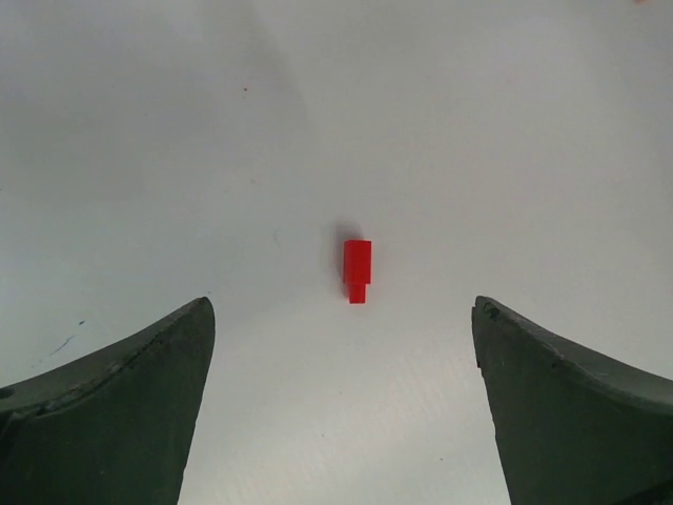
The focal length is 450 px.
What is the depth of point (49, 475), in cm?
6.7
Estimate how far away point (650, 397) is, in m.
0.069
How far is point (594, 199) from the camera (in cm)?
29.1
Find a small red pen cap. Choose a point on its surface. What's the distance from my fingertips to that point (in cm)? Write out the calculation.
Where the fingertips would meet: at (343, 308), depth ~ 14.9 cm
Small red pen cap: at (357, 247), depth ~ 24.0 cm
Ahead = object depth - fingertip depth = 24.0 - 14.9 = 9.1 cm
Right of the fingertips ~ 0.6 cm
Down from the fingertips ~ -2.1 cm
Total distance = sqrt(ahead**2 + right**2 + down**2) = sqrt(9.1**2 + 0.6**2 + (-2.1)**2) = 9.4 cm
